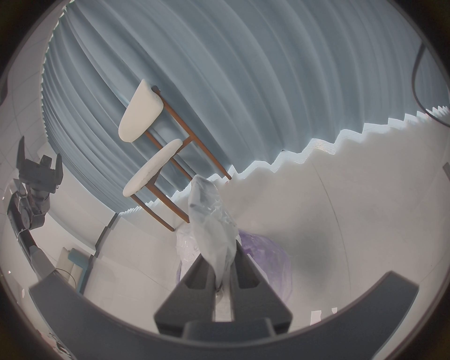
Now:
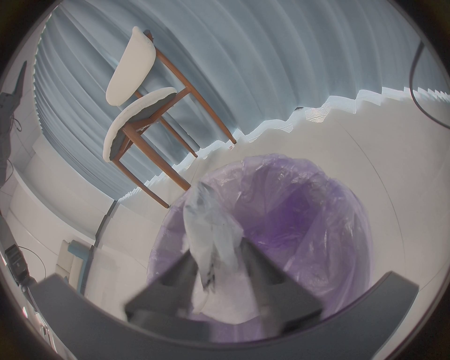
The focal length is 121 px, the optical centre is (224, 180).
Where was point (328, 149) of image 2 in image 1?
[299, 195]
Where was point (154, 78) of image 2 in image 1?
[161, 121]
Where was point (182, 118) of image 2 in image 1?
[186, 155]
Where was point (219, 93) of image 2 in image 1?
[217, 142]
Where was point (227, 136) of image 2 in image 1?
[223, 173]
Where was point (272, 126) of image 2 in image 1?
[261, 165]
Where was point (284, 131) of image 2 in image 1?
[270, 171]
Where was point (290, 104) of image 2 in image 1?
[276, 149]
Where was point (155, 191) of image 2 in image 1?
[159, 213]
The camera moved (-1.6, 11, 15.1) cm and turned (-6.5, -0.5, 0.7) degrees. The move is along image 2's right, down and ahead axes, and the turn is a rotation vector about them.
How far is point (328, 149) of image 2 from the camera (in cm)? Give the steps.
Match in image 1: (299, 195)
Lens distortion: too large to triangulate
Depth by eye ≈ 32.2 cm
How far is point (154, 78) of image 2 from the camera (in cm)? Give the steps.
Match in image 1: (161, 121)
Lens distortion: too large to triangulate
Depth by eye ≈ 49.8 cm
